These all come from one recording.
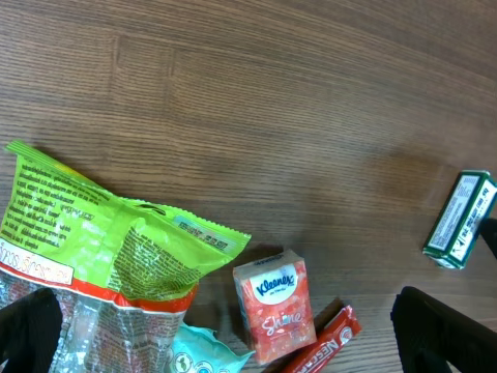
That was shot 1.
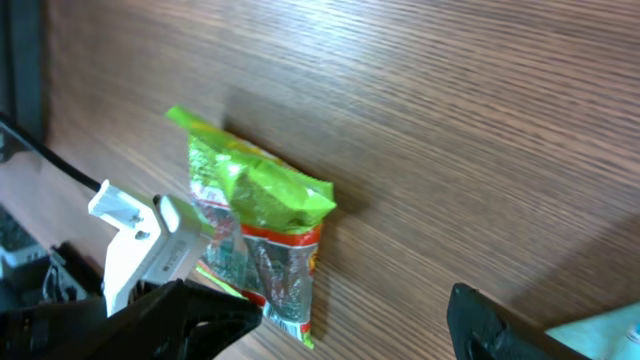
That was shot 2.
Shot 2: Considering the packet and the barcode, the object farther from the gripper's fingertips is the barcode.
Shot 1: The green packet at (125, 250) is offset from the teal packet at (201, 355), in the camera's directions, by 38 mm to the left, 82 mm up and 44 mm back.
